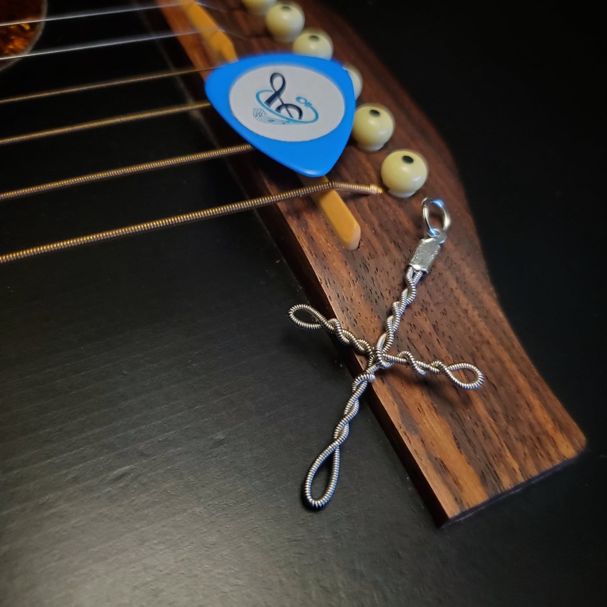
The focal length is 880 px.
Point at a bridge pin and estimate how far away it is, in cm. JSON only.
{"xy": [404, 172], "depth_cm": 14.3}
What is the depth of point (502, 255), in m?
0.148
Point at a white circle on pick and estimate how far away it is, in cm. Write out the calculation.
Pixel: (290, 94)
Edges: (229, 97), (344, 108)
Apparent size = sqrt((344 - 229)^2 + (108 - 97)^2) = 116 px
Actual size: about 1.9 cm
Depth = focal length * actual size / apparent size = 880 * 1.9 / 116 = 14.4 cm
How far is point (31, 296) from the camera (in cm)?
13.5
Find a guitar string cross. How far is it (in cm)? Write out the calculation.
Pixel: (381, 351)
Edges: (308, 504), (446, 213)
Apparent size = sqrt((446 - 308)^2 + (504 - 213)^2) = 322 px
Actual size: about 4.7 cm
Depth = focal length * actual size / apparent size = 880 * 4.7 / 322 = 12.8 cm
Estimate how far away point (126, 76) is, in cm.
16.4
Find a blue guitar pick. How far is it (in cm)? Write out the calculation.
Pixel: (287, 108)
Edges: (210, 75), (349, 133)
Apparent size = sqrt((349 - 210)^2 + (133 - 75)^2) = 151 px
Actual size: about 2.5 cm
Depth = focal length * actual size / apparent size = 880 * 2.5 / 151 = 14.6 cm
